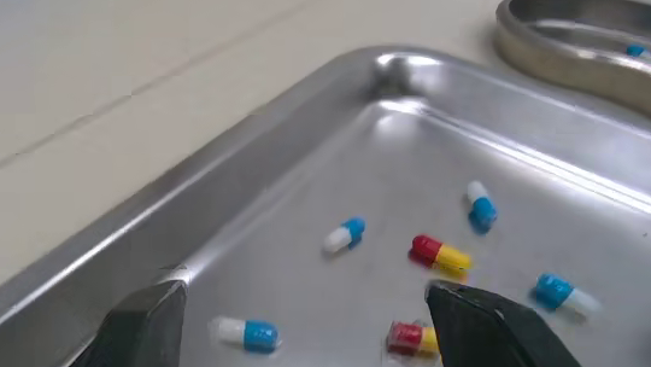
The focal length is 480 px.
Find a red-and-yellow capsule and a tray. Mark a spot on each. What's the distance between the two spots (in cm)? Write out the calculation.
Red-and-yellow capsule: at (428, 250), depth ~ 17.9 cm
Tray: at (382, 135), depth ~ 23.3 cm
Offset in the image plane ~ 5.6 cm
Depth offset = 23.3 - 17.9 = 5.4 cm
Total distance = sqrt(offset in the image plane**2 + depth offset**2) = sqrt(5.6**2 + 5.4**2) = 7.8 cm
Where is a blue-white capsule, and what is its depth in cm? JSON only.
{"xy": [481, 208], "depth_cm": 19.4}
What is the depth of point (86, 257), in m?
0.148
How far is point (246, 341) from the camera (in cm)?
15.2
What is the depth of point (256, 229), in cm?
18.7
